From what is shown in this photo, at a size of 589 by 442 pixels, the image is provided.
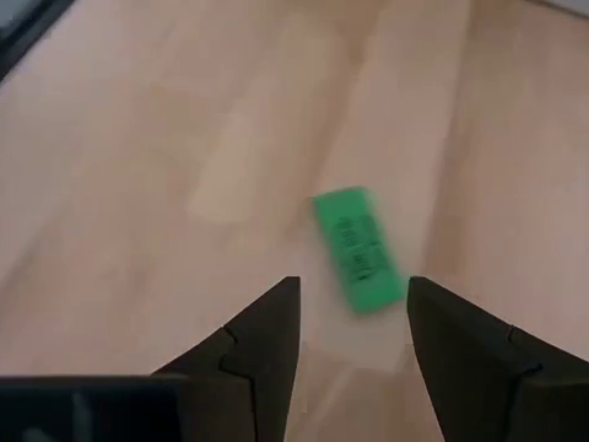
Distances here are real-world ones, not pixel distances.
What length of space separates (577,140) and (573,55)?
0.183 feet

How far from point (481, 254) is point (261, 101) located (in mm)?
114

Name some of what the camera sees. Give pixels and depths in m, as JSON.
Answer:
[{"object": "green eraser", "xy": [356, 247], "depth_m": 0.144}]

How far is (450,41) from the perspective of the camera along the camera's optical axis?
0.20 metres

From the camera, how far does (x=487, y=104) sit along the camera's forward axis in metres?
0.18

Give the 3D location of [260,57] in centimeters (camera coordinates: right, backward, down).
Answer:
(-1.6, -19.3, -7.9)

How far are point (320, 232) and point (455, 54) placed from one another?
120 mm

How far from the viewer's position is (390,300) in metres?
0.14

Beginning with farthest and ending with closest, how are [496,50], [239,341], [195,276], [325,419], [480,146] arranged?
[496,50], [480,146], [195,276], [325,419], [239,341]

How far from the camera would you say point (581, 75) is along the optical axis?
18.5 centimetres

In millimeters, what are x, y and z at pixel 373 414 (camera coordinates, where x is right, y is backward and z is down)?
(25, -122, 61)

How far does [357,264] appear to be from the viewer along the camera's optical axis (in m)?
0.14

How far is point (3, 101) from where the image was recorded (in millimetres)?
183

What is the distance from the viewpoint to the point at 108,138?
0.17 meters

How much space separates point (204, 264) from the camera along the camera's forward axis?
146 mm

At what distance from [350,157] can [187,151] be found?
68 mm

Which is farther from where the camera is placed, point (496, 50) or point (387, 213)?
point (496, 50)

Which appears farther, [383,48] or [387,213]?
[383,48]
